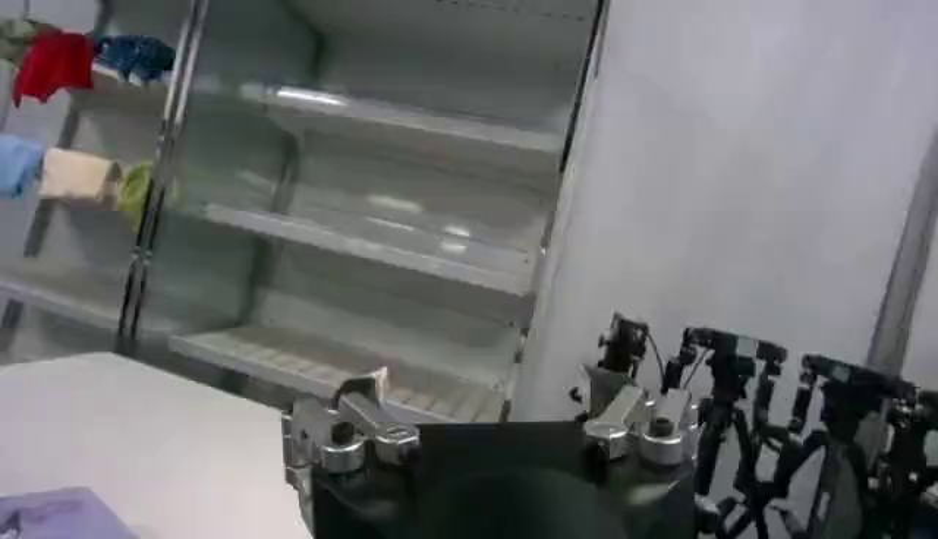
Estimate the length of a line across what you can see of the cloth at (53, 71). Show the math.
Physical span ≈ 17.4 cm
Edges: (53, 32), (53, 94)
Span in the image = 94 − 32 = 62 px
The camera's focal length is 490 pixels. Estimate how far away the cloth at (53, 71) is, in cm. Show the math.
Depth = focal length × physical span / span in the image = 490 × 17.4 / 62 = 137.5 cm
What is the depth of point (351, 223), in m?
1.613
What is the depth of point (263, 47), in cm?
139.2
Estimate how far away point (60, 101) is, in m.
1.851
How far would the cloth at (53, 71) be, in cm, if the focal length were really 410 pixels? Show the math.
Depth = focal length × physical span / span in the image = 410 × 17.4 / 62 = 115.1 cm
